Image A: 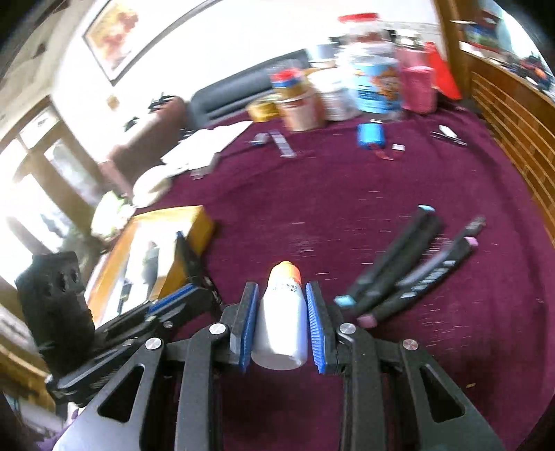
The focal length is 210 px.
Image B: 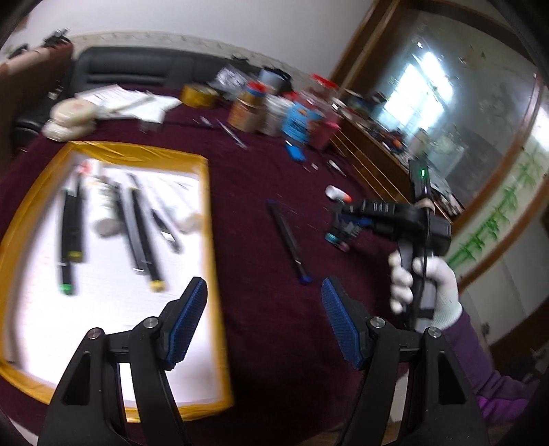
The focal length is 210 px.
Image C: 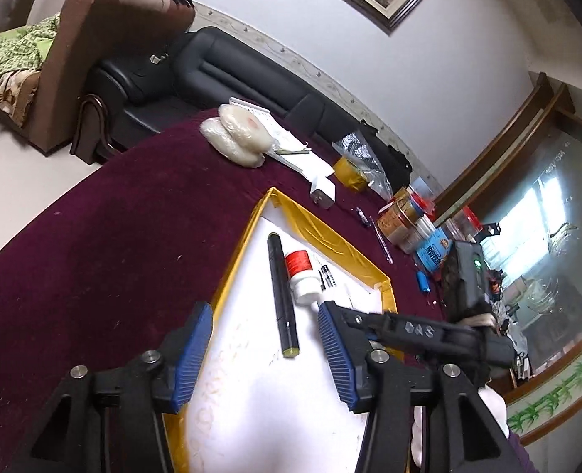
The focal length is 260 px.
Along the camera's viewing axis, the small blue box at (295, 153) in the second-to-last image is 52 cm out.
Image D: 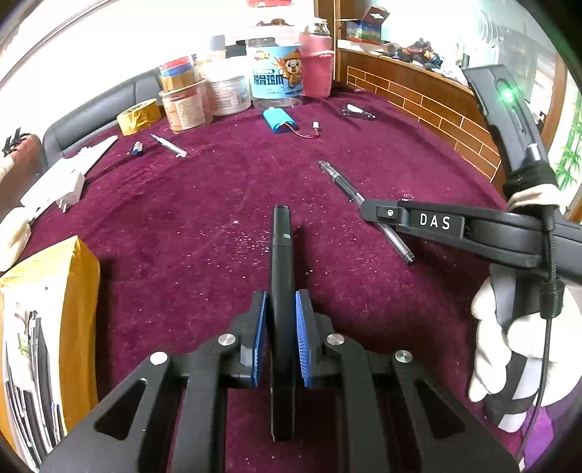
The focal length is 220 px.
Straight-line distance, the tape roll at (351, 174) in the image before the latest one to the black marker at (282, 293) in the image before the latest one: 50 cm.
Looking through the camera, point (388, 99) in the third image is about 153 cm away.
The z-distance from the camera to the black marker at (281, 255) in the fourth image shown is 13 cm.
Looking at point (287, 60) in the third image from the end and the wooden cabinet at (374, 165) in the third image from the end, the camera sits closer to the wooden cabinet at (374, 165) in the third image from the end.
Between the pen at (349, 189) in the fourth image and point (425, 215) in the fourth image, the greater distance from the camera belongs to the pen at (349, 189) in the fourth image.
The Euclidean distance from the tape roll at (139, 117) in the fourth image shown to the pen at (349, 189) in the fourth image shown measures 46 cm.
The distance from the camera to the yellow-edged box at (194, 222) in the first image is 29 cm.
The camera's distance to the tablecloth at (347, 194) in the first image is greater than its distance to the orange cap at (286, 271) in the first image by 15 cm.
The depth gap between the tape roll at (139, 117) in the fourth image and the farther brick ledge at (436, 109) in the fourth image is 24 cm.
